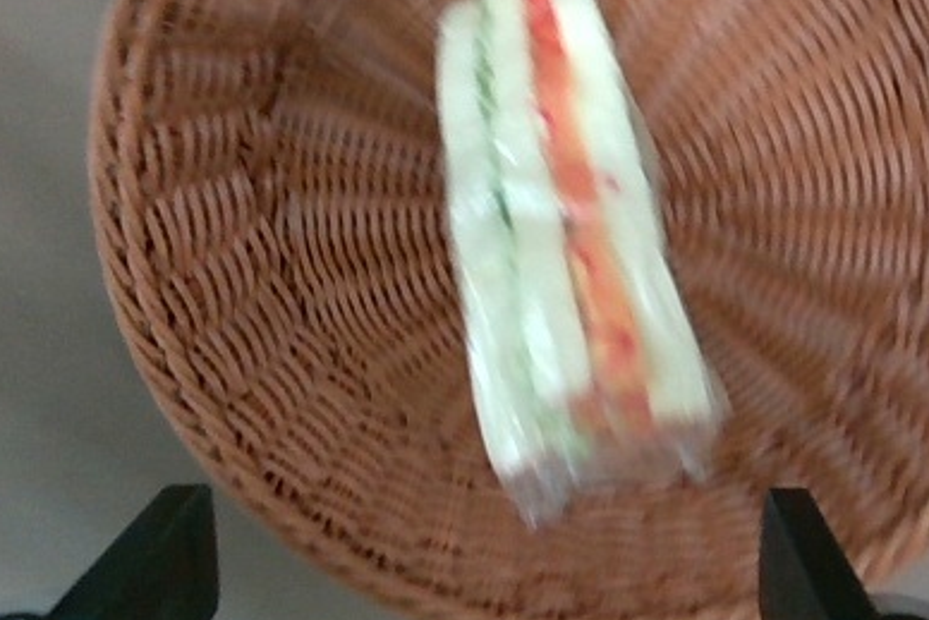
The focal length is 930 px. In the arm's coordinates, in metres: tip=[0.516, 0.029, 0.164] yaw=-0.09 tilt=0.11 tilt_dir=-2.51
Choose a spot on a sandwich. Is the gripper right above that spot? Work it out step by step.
Sandwich: pixel (563, 247)
Going straight down, the gripper lands at: (520, 411)
Gap right in the image ≈ 0.007 m
Gap up in the image ≈ 0.029 m
Image right, in the arm's axes = (cos(yaw), sin(yaw)) = (cos(-0.09), sin(-0.09)) = (0.996, -0.090)
Image up, in the arm's axes = (-sin(yaw), cos(yaw)) = (0.090, 0.996)
Move = gap right * image right + gap up * image up = 0.007 * (0.996, -0.090) + 0.029 * (0.090, 0.996) = (0.010, 0.028) m
Target = tip + move = (0.516, 0.029) + (0.010, 0.028) = (0.526, 0.057) m
Length of the move = sqrt(0.010^2 + 0.028^2) = 0.030 m
Lined up (within 0.02 m)? 0.030 >= 0.02, so no
